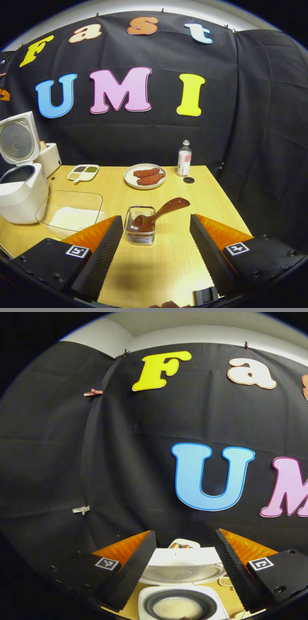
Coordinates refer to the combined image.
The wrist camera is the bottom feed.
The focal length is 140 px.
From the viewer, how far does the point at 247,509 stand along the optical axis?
1.377 ft

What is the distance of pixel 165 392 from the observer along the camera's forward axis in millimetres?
555

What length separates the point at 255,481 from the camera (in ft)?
1.342

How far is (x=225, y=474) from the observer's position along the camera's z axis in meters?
0.462

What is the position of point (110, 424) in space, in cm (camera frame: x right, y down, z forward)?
(-23.4, -23.6, 65.2)

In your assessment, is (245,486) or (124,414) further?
(124,414)

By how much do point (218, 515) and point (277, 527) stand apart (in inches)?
11.55

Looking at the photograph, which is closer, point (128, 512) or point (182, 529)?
point (182, 529)

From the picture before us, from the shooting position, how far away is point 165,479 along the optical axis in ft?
1.872

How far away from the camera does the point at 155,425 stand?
0.578 m

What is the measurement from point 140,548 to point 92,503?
27.70 inches

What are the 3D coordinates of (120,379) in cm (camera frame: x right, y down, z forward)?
(-24.2, -58.5, 65.5)

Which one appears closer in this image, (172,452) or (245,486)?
(245,486)

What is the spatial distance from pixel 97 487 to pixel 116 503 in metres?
0.141

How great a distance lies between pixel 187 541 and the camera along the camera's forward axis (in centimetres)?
50.9

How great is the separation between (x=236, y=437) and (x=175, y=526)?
0.505 meters

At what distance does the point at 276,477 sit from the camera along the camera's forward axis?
36.4 centimetres
